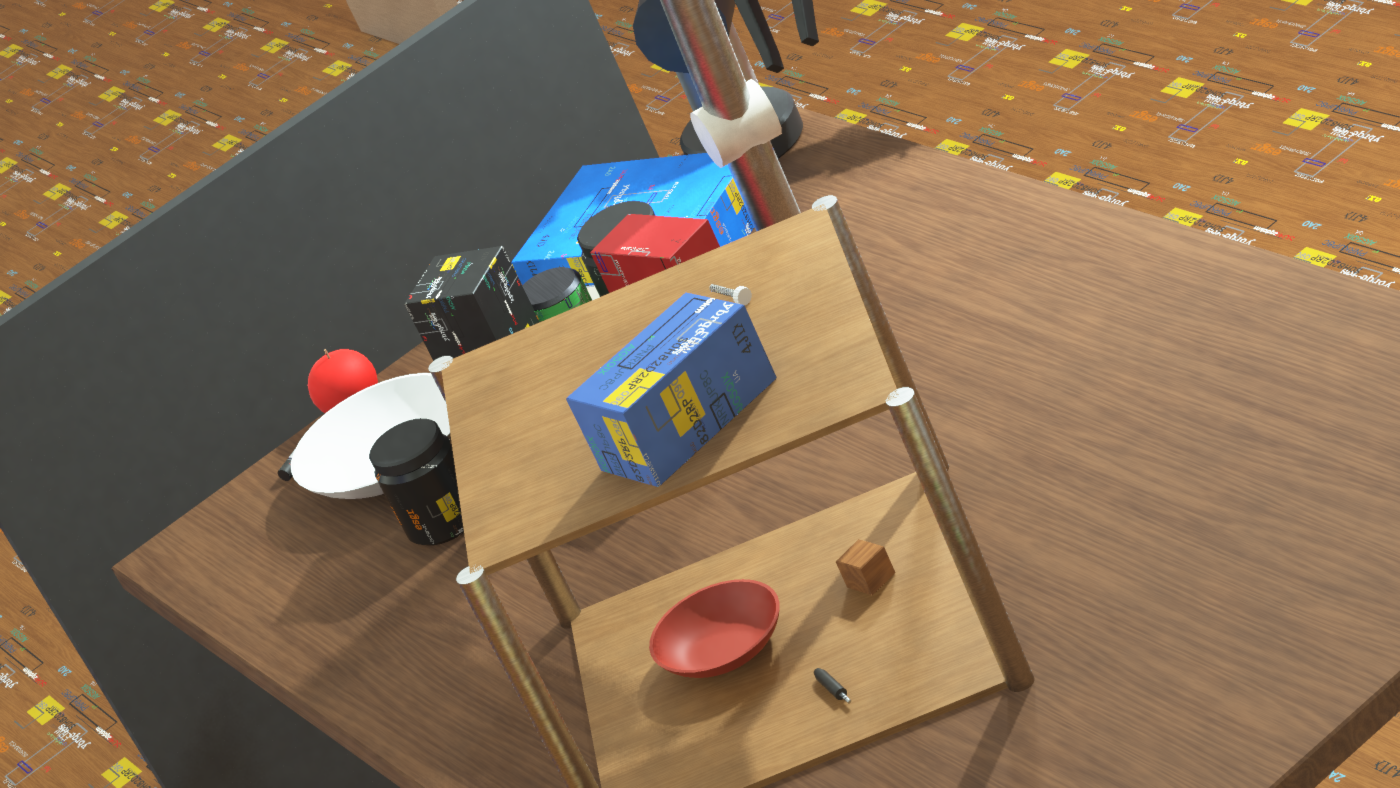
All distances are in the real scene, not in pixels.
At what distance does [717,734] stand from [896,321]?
1.820 ft

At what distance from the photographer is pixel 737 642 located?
2580 mm

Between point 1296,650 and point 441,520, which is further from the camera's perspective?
point 441,520

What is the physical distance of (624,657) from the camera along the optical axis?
2.630m

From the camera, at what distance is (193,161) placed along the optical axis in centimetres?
602.3

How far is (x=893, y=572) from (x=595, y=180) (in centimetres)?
78.6

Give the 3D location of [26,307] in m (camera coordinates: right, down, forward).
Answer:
(-0.702, -0.090, 3.324)

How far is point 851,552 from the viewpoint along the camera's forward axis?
2576 millimetres

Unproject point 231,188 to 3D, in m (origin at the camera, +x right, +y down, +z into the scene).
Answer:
(-0.503, -0.220, 3.422)

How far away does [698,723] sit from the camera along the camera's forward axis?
2.518 metres

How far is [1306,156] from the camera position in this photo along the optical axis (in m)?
4.548

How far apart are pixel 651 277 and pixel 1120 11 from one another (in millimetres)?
2702

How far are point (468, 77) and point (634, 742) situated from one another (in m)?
1.218

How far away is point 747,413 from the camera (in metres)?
2.339

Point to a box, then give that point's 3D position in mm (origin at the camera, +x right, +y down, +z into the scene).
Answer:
(672, 388), at (-20, -4, 2295)

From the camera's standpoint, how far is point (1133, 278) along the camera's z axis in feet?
9.244

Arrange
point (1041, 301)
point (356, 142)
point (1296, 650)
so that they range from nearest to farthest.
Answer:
point (1296, 650)
point (1041, 301)
point (356, 142)

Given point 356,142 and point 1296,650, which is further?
point 356,142

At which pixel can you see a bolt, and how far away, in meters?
(736, 294), 2.461 meters
